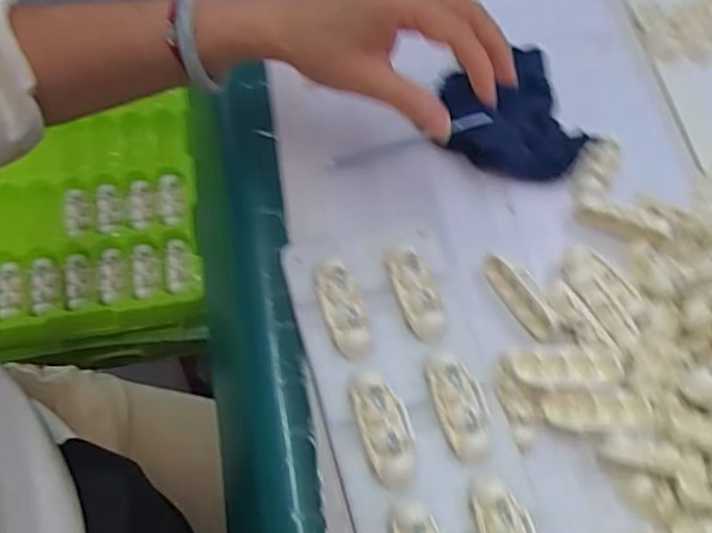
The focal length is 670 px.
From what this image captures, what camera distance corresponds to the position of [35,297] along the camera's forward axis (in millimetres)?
632

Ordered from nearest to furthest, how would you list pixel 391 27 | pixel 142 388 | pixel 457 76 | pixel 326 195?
1. pixel 391 27
2. pixel 326 195
3. pixel 457 76
4. pixel 142 388

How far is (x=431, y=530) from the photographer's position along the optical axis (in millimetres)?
343

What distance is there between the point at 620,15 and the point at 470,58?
0.276 m

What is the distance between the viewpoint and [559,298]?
0.429 meters

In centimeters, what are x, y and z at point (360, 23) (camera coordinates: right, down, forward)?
(0.2, -13.2, 36.4)

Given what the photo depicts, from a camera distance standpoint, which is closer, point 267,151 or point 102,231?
point 267,151

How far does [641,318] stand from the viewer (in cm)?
42.7

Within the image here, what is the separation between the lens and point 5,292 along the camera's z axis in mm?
630

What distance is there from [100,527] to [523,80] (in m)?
0.423

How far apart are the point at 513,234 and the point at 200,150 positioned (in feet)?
1.265

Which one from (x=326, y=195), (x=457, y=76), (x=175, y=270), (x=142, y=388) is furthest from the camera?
(x=175, y=270)

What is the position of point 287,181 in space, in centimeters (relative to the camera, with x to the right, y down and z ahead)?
(-4.7, -5.8, 45.8)

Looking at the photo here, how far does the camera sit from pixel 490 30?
37.7 centimetres

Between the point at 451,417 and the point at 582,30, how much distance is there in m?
0.365

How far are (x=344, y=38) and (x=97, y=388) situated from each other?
35.7 cm

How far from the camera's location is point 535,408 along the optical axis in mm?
397

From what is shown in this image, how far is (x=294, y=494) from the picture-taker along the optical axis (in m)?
0.372

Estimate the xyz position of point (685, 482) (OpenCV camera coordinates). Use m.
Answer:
(0.184, 0.121, 0.376)

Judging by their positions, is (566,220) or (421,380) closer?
(421,380)

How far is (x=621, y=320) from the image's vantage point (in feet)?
1.390

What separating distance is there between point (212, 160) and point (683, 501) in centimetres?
53.8
